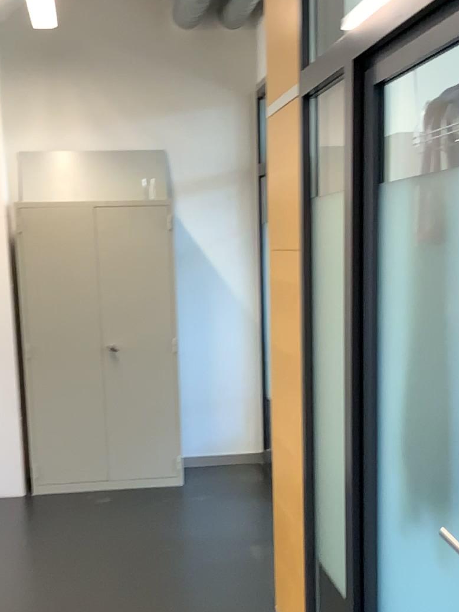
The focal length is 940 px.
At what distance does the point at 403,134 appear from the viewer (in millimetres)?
2356

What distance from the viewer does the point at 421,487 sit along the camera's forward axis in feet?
7.24

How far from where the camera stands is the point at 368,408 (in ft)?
8.23

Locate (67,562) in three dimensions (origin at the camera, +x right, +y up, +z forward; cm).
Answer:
(-83, -132, 474)

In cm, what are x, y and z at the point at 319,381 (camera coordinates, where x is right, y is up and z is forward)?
(29, -25, 305)

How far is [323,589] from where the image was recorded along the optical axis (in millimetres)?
3081

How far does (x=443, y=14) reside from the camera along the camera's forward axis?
1.97 meters

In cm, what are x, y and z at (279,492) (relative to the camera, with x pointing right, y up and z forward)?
(19, -72, 359)

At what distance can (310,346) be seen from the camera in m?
3.19

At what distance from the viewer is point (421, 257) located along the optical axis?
2226 mm

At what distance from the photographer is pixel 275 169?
11.1 ft

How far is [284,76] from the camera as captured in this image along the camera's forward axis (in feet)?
10.8
